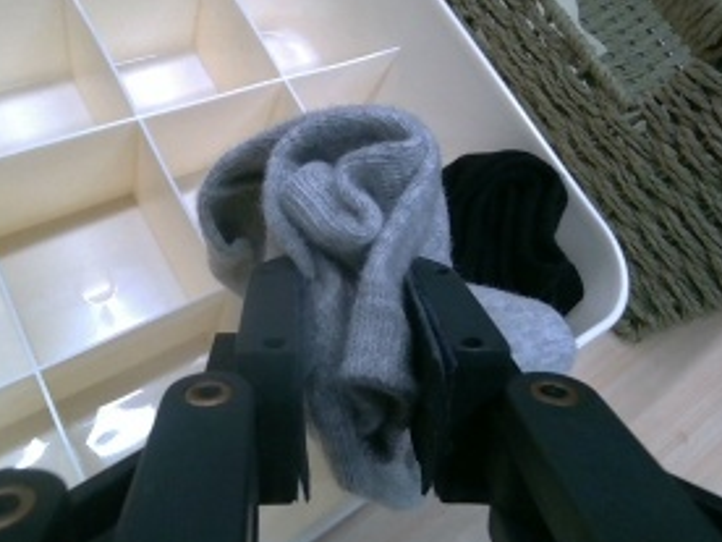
1. Please tell me the depth of the point at (275,43) as seen from the camera. In inches, please. Answer in a sentence.
The depth of the point at (275,43) is 10.6 inches.
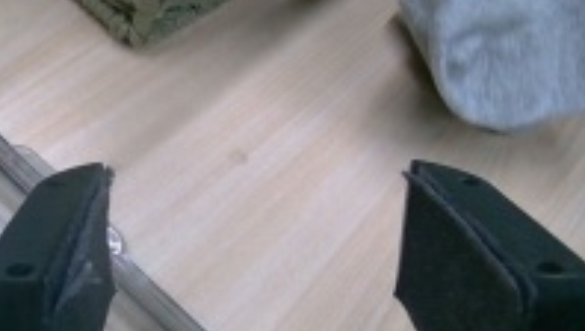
2. Please tell me the depth of the point at (571,125) as seen from the camera. In inches, please. Answer in a sentence.
The depth of the point at (571,125) is 11.4 inches.
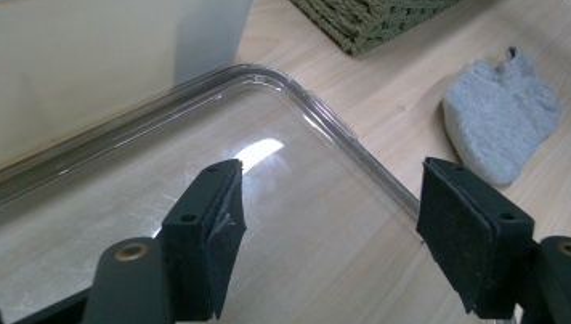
3. Please tell me the depth of the point at (234,63) as seen from the camera. In inches, please. Answer in a sentence.
The depth of the point at (234,63) is 8.2 inches.
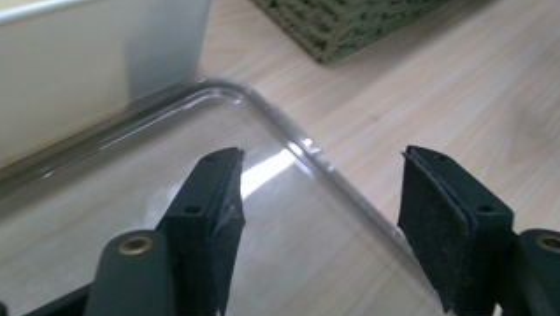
4. Please tell me the depth of the point at (518,50) as seen from the camera. In inches, please. Answer in a sentence.
The depth of the point at (518,50) is 12.9 inches.
